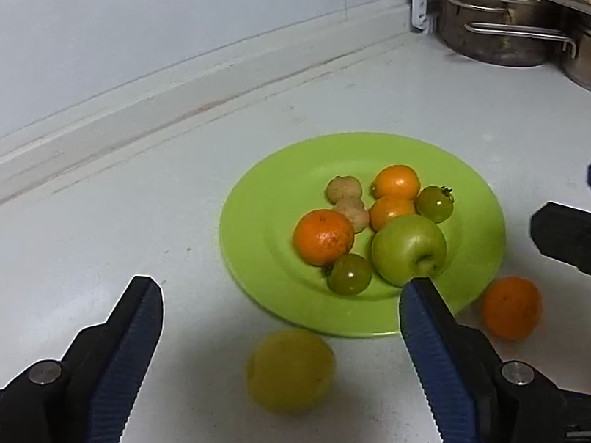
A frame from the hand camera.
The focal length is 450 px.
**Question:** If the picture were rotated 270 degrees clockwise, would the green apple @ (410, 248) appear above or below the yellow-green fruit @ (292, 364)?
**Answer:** Above.

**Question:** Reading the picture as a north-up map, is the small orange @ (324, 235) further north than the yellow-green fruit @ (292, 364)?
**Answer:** Yes.

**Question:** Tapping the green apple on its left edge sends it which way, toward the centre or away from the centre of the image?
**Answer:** Away from the centre.

